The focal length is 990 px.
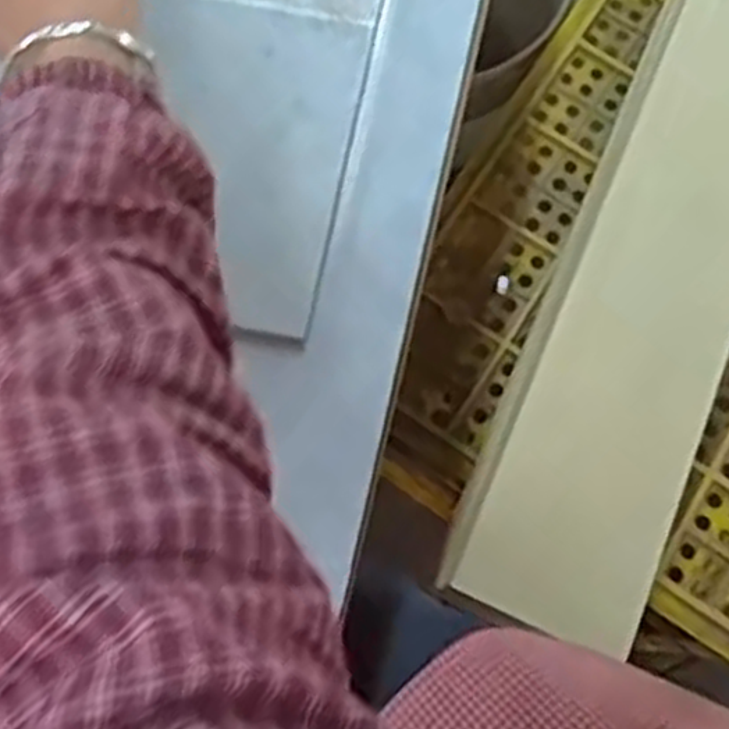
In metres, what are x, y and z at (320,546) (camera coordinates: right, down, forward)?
(-0.017, 0.069, 0.400)

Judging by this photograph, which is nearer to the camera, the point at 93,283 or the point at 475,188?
the point at 93,283

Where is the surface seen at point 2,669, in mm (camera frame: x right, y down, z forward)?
(-71, 59, 204)

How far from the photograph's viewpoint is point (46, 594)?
20.2 centimetres

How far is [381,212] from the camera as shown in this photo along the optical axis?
17.25 inches

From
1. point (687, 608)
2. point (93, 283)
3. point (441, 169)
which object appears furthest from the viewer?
point (687, 608)

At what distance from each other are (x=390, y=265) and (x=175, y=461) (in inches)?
8.23

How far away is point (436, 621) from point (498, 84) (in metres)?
0.54

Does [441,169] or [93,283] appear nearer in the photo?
[93,283]

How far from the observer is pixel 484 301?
2.716 feet

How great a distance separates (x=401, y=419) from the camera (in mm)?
802

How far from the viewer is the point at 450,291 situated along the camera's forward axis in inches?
32.48

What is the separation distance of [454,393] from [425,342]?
0.05 metres

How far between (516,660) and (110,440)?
35.8 centimetres

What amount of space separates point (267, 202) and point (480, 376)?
1.390 feet

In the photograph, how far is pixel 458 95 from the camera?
17.66 inches

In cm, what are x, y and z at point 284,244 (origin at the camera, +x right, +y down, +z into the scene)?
(-3.5, -5.3, 42.5)

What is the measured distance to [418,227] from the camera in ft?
1.42

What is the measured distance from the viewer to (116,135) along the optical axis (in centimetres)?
29.2

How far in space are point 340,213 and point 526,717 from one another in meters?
0.27

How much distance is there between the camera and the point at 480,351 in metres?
0.82

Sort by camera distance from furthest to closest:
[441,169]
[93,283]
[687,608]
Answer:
[687,608]
[441,169]
[93,283]

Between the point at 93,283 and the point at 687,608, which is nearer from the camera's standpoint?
the point at 93,283
